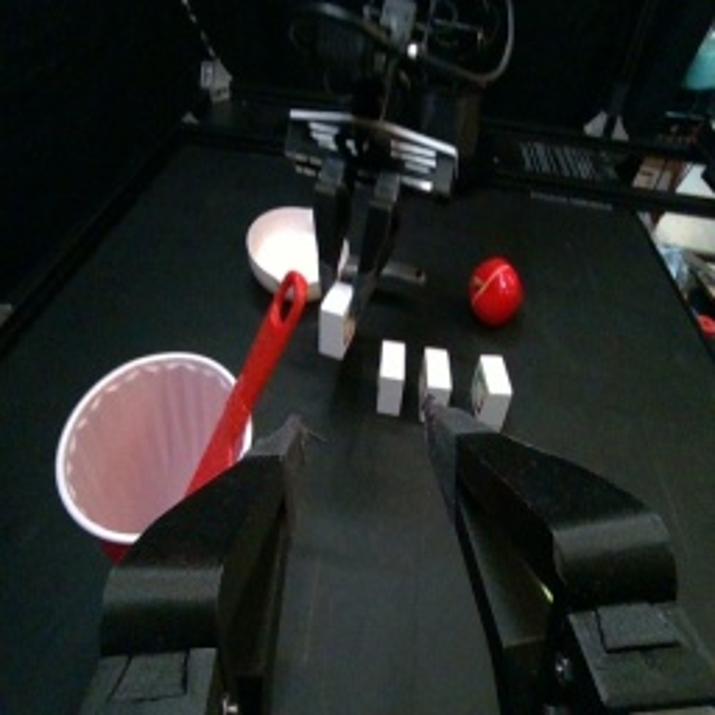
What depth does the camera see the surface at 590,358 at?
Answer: The camera is 18.2 in from the surface at 590,358.
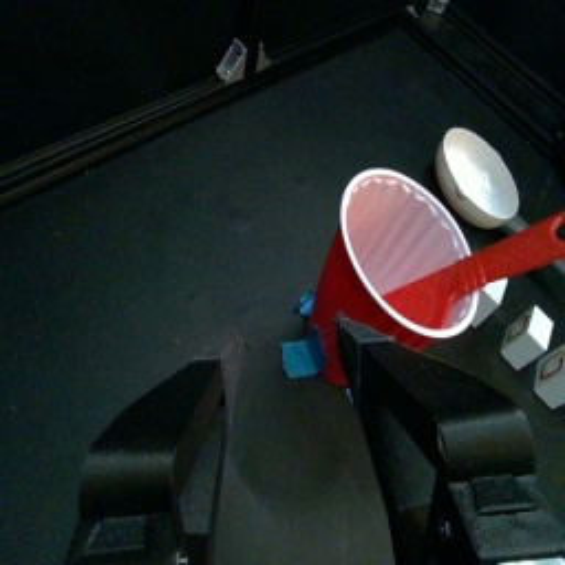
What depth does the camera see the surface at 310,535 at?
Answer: The camera is 9.5 in from the surface at 310,535.
